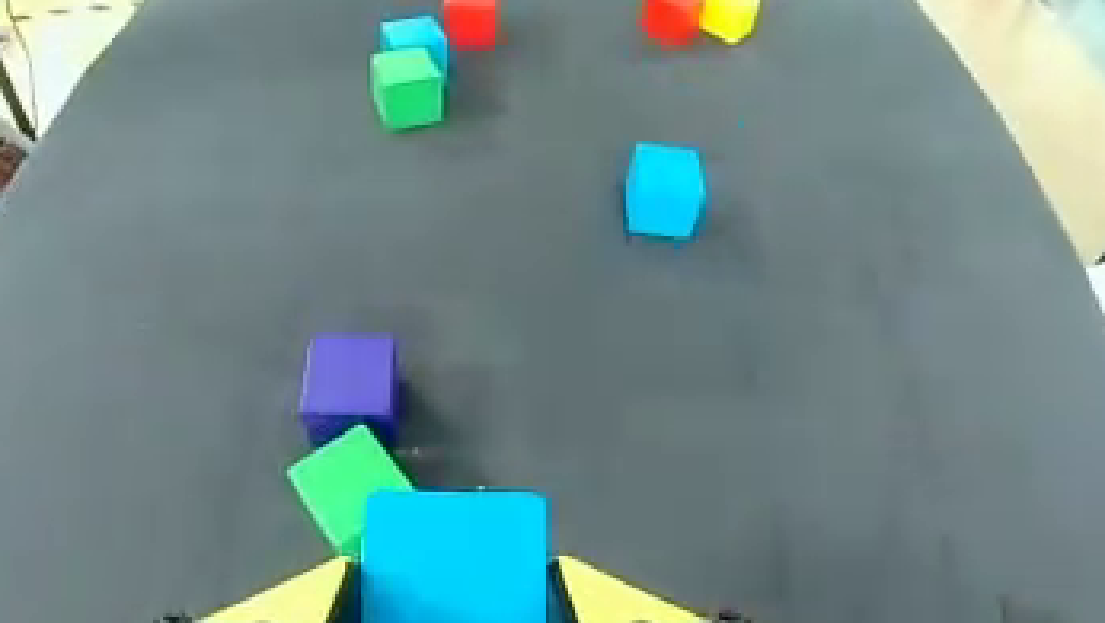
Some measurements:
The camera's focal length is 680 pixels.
1. With one ping from a sonar on the camera, would it pick up the echo off the purple cube seen at [352, 369] after the one off the blue cube seen at [451, 570]?
yes
2. For which would a laser rangefinder at the camera measure a shorter light flight time: the blue cube seen at [451, 570] or the green cube seen at [340, 474]?
the blue cube
3. If an object sitting exactly at the photo's centre swapped places with the green cube seen at [340, 474], which way would the green cube seen at [340, 474] move, left or right?
right
